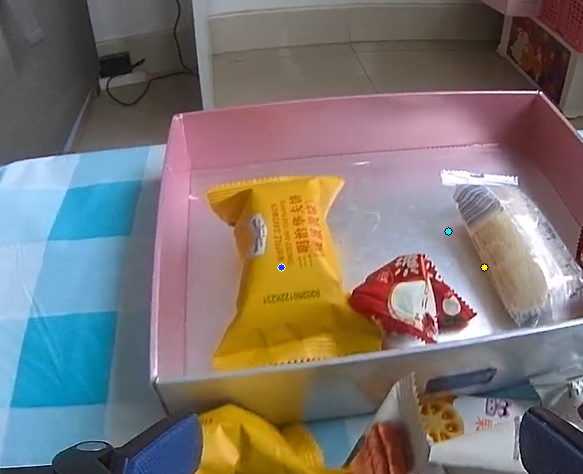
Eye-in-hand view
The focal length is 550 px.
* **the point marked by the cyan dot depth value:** 31 centimetres
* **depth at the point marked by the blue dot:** 24 centimetres
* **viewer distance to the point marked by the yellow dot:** 28 centimetres
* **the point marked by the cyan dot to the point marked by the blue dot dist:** 12 centimetres
